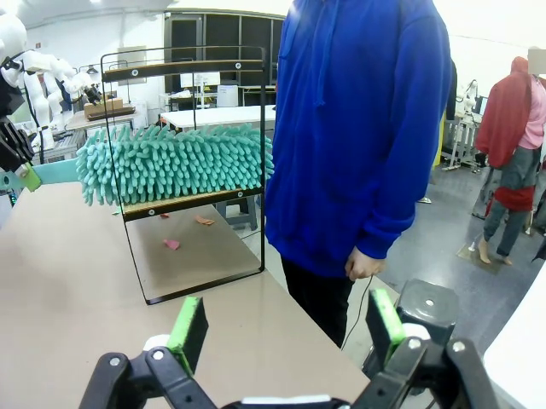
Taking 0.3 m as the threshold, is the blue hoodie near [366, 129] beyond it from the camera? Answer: yes
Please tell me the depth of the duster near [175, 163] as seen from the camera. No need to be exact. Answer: about 0.4 m
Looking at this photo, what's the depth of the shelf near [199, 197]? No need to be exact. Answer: about 0.4 m
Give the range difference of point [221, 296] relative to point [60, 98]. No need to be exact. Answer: about -1.8 m
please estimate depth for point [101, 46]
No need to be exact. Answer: about 4.9 m
